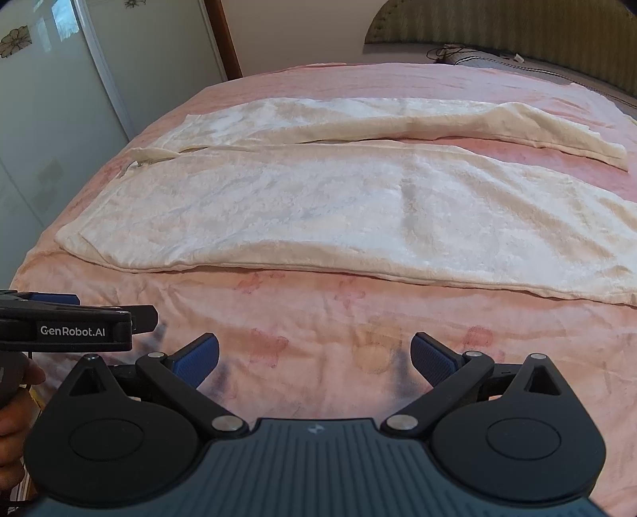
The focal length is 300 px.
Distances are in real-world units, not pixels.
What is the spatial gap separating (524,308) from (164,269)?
31.5 centimetres

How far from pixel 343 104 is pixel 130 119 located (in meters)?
0.900

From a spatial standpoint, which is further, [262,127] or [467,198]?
[262,127]

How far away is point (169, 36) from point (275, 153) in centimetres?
121.6

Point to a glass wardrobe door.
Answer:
[59, 119]

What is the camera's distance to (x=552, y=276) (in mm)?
176

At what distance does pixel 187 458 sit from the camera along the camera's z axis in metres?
0.042

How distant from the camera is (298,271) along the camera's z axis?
9.40 inches

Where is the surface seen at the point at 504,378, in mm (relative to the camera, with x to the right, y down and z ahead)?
(60, 36, 78)

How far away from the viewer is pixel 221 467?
0.135ft

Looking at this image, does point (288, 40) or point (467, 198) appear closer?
point (467, 198)

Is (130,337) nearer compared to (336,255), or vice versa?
(130,337)

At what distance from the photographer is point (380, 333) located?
190mm

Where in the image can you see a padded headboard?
(517, 28)

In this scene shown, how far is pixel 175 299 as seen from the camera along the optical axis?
0.794 ft

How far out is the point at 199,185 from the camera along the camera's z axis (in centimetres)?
34.5

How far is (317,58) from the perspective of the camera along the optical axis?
4.150ft

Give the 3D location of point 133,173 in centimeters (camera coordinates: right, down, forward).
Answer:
(-32.6, -16.7, 41.9)

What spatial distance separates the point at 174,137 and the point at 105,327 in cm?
47.0
